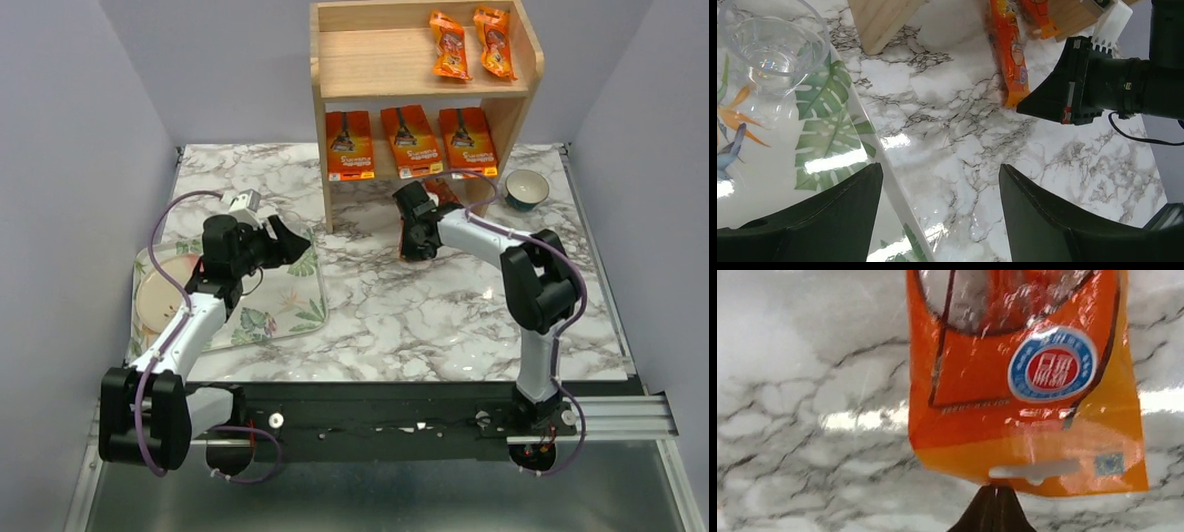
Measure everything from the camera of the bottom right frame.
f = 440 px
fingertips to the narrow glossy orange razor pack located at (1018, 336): 6 centimeters
